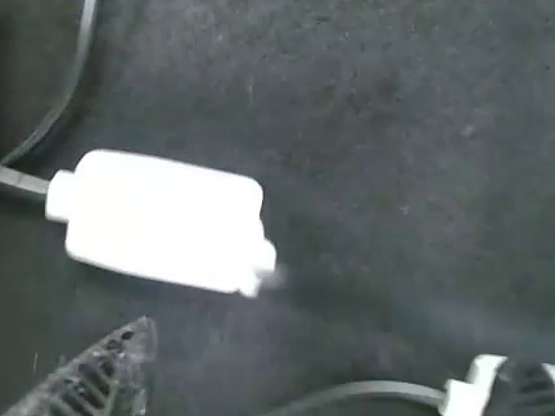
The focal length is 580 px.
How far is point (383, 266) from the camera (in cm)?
16.8
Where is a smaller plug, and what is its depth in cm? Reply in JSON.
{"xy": [466, 398], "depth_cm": 16.8}
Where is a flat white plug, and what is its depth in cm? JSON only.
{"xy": [162, 220], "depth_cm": 15.2}
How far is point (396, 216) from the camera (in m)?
0.165
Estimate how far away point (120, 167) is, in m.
0.152
